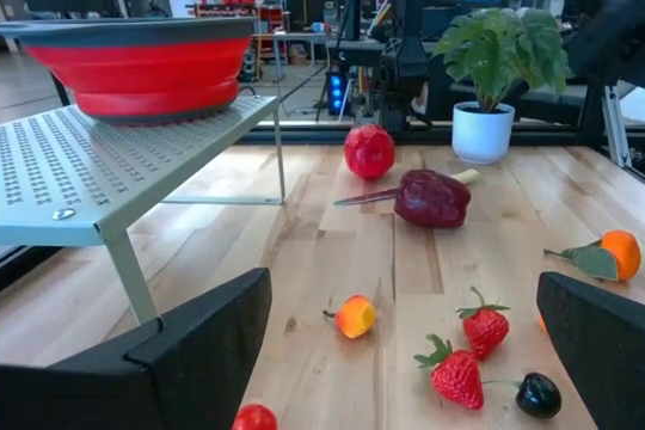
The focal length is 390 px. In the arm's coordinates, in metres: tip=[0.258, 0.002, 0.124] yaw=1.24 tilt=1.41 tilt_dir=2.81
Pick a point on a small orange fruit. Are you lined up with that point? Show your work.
Small orange fruit: at (356, 315)
Where the gripper would land, going straight down: below the picture
Offset right in the picture ≈ -0.024 m
Offset up in the picture ≈ 0.142 m
Picture right, in the arm's axes = (cos(yaw), sin(yaw)) = (cos(1.24), sin(1.24)) = (0.325, 0.946)
Picture up, in the arm's axes = (-sin(yaw), cos(yaw)) = (-0.946, 0.325)
Move = offset right · picture right + offset up · picture up = -0.024 · (0.325, 0.946) + 0.142 · (-0.946, 0.325) = (-0.142, 0.023) m
Goal = tip + move = (0.258, 0.002) + (-0.142, 0.023) = (0.116, 0.025) m
Distance to move = √((-0.142)² + 0.023²) = 0.144 m
Lined up (within 0.02 m)? 0.144 ≥ 0.02, so no
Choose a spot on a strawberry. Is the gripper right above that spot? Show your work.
Strawberry: at (456, 382)
Where the gripper would land, going straight down: below the picture
Offset right in the picture ≈ 0.043 m
Offset up in the picture ≈ 0.079 m
Picture right, in the arm's axes = (cos(yaw), sin(yaw)) = (cos(1.24), sin(1.24)) = (0.325, 0.946)
Picture up, in the arm's axes = (-sin(yaw), cos(yaw)) = (-0.946, 0.325)
Move = offset right · picture right + offset up · picture up = 0.043 · (0.325, 0.946) + 0.079 · (-0.946, 0.325) = (-0.061, 0.066) m
Goal = tip + move = (0.258, 0.002) + (-0.061, 0.066) = (0.197, 0.068) m
Distance to move = √((-0.061)² + 0.066²) = 0.090 m
Lined up (within 0.02 m)? 0.090 ≥ 0.02, so no
